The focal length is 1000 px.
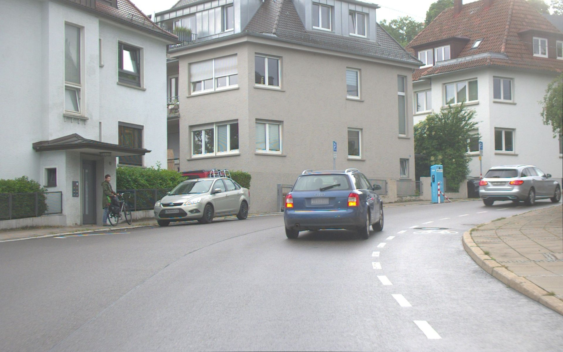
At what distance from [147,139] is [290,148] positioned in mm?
9875

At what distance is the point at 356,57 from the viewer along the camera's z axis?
165 ft

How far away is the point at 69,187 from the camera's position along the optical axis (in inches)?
1273

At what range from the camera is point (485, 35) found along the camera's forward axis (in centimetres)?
6308

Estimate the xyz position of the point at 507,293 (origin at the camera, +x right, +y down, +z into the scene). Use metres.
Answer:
(2.69, 1.41, 11.86)

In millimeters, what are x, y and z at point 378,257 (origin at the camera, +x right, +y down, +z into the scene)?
(1632, 1391, 16607)

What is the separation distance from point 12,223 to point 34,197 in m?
1.69

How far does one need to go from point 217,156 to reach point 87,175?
14804 millimetres

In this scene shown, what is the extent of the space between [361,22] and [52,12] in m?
22.1

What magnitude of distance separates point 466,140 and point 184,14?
54.2 ft

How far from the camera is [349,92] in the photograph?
4974cm

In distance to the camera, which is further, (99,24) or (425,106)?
(425,106)

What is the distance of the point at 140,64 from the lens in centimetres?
3870

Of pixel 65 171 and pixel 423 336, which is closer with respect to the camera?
pixel 423 336

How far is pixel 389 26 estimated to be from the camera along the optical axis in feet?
175

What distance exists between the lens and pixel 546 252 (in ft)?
51.2

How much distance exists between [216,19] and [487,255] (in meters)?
37.2

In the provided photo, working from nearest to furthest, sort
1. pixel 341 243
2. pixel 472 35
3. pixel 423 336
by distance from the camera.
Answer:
pixel 423 336 < pixel 341 243 < pixel 472 35

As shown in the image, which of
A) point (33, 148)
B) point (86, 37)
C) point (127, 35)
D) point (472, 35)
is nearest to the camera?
point (33, 148)

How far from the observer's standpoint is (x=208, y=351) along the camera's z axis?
821 cm

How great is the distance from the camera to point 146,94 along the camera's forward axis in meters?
38.4

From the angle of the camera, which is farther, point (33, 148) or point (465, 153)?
point (465, 153)

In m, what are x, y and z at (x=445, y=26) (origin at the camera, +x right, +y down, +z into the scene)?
(11.24, -9.82, 68.14)
